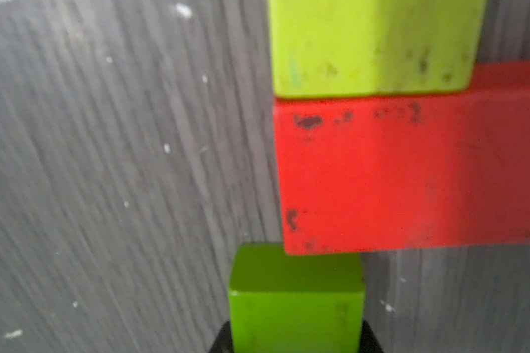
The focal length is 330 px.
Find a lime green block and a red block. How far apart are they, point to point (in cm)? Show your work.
Lime green block: at (295, 295), depth ~ 7.1 cm
Red block: at (498, 162), depth ~ 5.9 cm
Gap in the image plane ~ 4.5 cm
Depth gap = 7.1 - 5.9 = 1.2 cm
Total distance = sqrt(gap in the image plane**2 + depth gap**2) = sqrt(4.5**2 + 1.2**2) = 4.7 cm
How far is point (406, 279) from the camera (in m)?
0.09
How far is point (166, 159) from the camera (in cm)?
7.3
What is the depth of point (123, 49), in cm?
6.2
